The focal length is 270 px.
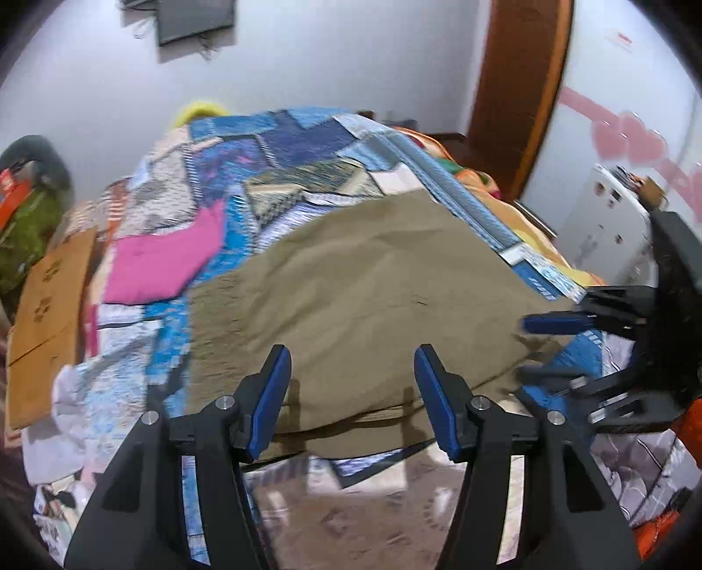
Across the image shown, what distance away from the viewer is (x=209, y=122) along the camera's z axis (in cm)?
60.6

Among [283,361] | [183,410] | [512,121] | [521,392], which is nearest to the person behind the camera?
[283,361]

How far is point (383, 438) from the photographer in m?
0.15

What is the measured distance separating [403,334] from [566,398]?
17.0cm

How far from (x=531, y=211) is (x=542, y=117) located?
55.4cm

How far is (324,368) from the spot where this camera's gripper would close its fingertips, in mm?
41

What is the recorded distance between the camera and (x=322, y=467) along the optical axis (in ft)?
0.47

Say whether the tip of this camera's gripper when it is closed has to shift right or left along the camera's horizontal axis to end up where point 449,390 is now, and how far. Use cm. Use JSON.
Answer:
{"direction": "right", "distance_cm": 3.4}

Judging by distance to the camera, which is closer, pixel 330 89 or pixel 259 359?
pixel 259 359

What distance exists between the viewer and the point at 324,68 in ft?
3.99

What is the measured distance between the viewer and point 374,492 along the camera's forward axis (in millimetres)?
126

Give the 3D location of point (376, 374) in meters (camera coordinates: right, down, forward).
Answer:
(0.015, 0.057, 0.160)

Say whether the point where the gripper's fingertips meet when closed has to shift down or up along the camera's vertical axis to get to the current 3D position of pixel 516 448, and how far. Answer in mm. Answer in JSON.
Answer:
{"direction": "down", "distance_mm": 17}

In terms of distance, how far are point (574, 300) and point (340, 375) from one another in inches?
14.29

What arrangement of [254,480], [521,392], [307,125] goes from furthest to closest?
[307,125] → [521,392] → [254,480]

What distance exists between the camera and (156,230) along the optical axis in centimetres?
43.2

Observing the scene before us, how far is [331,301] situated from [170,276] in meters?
0.31

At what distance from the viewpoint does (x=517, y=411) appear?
0.518 feet

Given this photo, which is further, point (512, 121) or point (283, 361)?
point (512, 121)

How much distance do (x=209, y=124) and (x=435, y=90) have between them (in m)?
1.86

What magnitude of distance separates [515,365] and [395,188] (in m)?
0.39

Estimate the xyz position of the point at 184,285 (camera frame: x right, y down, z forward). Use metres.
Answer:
(-0.250, 0.004, 0.348)

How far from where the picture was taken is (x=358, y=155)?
55.2cm

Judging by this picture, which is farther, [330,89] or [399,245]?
[330,89]

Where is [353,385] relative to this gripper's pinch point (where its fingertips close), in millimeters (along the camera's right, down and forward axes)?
(1, 27, 24)

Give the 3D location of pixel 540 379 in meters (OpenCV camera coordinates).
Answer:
(0.125, 0.064, 0.139)

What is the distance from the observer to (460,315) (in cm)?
20.0
